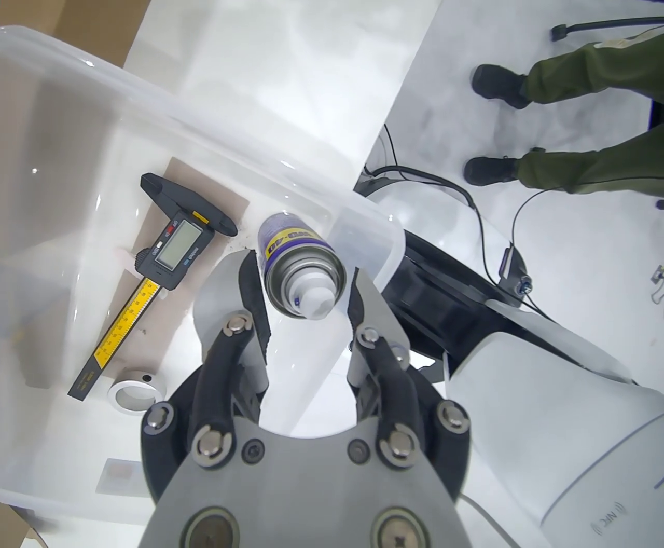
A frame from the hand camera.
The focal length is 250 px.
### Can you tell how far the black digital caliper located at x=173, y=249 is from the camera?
7 in

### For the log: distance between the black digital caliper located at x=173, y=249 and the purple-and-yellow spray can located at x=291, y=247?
4 in

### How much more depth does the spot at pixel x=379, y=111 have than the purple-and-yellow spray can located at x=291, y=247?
3 in

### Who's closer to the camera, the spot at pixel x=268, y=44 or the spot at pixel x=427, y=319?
The spot at pixel x=268, y=44

